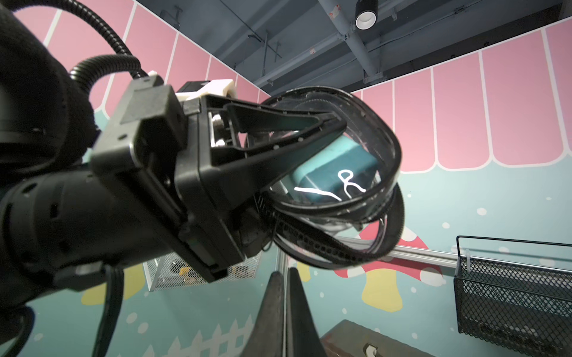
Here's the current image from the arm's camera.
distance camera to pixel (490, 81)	20 in.
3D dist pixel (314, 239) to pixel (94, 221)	4 in.
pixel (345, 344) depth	18 in.
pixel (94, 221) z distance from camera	3 in.
